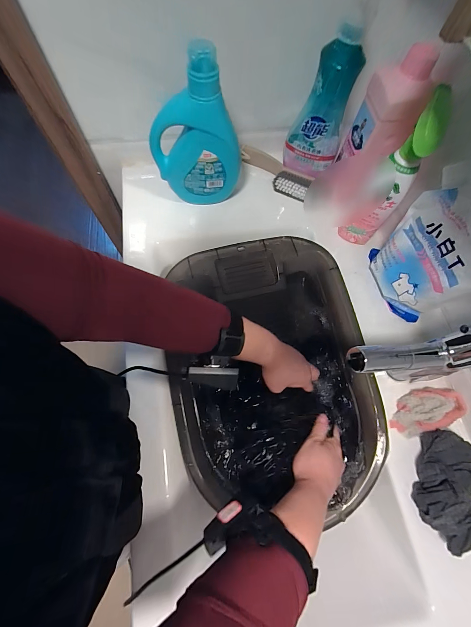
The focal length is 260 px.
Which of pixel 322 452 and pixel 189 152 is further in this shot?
pixel 189 152

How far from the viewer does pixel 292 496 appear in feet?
1.019

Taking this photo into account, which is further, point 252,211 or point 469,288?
point 252,211

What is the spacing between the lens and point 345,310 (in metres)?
0.481

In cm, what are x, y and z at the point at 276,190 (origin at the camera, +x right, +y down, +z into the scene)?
(8.7, -26.4, 56.7)

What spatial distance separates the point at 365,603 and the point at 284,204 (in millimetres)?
679

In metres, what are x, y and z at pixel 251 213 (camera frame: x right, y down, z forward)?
(0.035, -0.216, 0.572)

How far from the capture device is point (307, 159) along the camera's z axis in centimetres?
51.9

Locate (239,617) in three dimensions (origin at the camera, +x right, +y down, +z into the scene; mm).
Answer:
(3, 226, 195)

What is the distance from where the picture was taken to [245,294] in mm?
485

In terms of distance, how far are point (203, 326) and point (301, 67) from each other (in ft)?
2.094

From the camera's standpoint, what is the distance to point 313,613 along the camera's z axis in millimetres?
375

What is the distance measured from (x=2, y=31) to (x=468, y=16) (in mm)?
542

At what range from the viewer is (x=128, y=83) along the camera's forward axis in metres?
0.492

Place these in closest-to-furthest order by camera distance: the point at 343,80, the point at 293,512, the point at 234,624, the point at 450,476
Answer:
the point at 234,624
the point at 293,512
the point at 450,476
the point at 343,80

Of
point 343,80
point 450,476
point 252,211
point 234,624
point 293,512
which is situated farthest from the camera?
point 252,211

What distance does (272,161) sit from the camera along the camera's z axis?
56.6 cm

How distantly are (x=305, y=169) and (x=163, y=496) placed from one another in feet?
2.055

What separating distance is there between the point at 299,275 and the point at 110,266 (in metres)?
0.395

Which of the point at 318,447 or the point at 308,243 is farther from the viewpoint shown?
the point at 308,243

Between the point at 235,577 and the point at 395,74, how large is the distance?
0.634 metres

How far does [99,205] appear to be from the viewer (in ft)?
2.036

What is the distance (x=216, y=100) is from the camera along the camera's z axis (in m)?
0.371
